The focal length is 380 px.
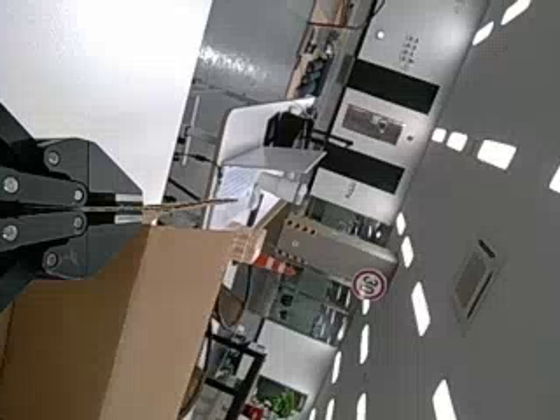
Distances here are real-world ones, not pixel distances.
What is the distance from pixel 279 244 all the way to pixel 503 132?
202.49 inches

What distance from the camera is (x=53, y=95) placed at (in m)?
0.326

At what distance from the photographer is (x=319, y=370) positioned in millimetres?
11397

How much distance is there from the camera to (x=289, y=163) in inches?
42.74

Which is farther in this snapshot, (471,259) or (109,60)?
(471,259)

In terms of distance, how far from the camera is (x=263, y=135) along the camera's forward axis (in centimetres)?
136.1

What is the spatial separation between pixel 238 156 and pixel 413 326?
17.399 ft

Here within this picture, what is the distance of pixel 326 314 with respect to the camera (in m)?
12.418

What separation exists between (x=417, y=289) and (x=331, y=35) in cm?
406.9

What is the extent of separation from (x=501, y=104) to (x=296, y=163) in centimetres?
561.6

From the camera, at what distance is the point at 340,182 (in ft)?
36.195

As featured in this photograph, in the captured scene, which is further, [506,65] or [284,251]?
[284,251]

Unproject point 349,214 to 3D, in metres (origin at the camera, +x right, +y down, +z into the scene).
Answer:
(2.051, 0.130, 11.155)

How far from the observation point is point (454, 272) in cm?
482.3

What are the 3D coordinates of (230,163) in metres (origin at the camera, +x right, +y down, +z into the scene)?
(-0.137, -0.129, 1.059)

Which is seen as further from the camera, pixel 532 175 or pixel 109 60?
pixel 532 175

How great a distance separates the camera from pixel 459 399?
344.9cm

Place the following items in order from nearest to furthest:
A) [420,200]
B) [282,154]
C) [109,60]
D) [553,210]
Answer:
[109,60] → [282,154] → [553,210] → [420,200]

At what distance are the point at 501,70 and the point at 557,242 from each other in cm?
438.5

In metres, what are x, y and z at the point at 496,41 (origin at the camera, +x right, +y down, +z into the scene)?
(4.215, -3.301, 7.155)

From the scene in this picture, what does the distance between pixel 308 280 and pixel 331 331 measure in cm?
179.5

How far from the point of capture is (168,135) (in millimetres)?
497

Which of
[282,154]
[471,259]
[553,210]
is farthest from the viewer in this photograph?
[471,259]
